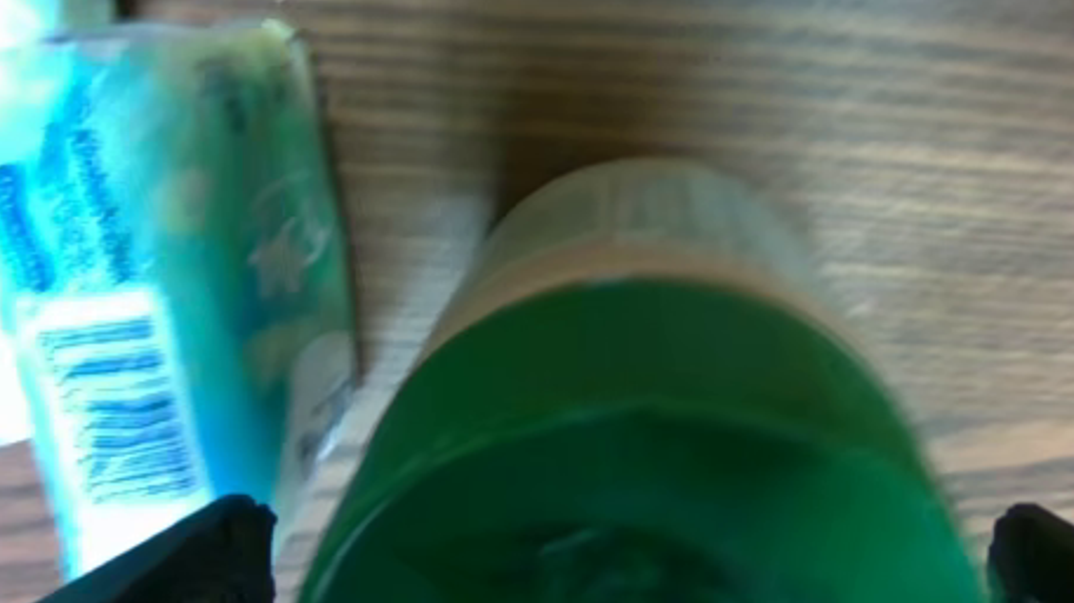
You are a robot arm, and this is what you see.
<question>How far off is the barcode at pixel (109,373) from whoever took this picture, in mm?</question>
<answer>Close to 91 millimeters.</answer>
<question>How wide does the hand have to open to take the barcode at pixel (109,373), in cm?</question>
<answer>Just about 1.6 centimeters.</answer>
